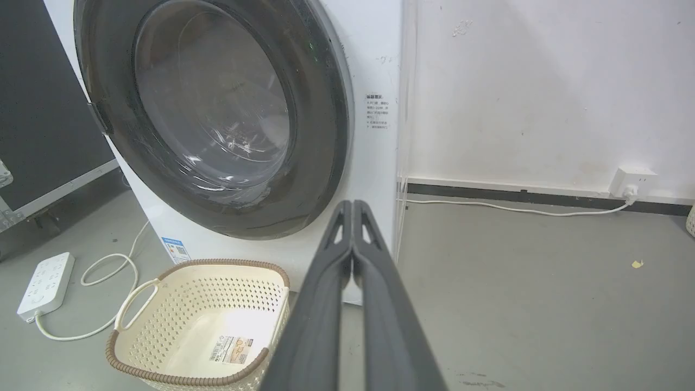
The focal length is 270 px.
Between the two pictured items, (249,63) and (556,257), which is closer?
(249,63)

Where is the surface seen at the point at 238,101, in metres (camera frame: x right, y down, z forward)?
(-0.190, -0.165, 0.472)

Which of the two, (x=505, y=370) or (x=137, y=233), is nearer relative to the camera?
(x=505, y=370)

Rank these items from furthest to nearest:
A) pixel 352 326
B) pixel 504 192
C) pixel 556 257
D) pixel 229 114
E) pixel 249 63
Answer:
1. pixel 504 192
2. pixel 556 257
3. pixel 352 326
4. pixel 229 114
5. pixel 249 63

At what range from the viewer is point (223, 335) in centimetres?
59.5

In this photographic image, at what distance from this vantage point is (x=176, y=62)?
1.499ft

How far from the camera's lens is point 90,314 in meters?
0.669

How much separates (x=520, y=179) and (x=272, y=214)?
841 mm

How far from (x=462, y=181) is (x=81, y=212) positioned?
63.08 inches

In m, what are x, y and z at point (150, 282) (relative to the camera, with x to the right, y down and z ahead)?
(-0.402, 0.183, 0.538)

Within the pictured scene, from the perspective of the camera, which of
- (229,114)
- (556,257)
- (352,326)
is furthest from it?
(556,257)

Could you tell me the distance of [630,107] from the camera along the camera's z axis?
707mm

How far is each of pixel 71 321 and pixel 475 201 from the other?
49.57 inches

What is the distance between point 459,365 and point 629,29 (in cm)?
91.9

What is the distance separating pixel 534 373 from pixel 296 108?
2.114 ft

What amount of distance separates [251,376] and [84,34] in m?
0.598

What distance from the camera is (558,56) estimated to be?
27.11 inches

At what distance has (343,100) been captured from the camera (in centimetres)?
31.8

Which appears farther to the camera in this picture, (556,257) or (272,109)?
(556,257)

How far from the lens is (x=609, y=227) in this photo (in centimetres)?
79.3

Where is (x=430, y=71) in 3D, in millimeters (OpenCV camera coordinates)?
(260, -366, 790)

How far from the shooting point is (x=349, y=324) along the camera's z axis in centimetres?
59.8

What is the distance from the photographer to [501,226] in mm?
844
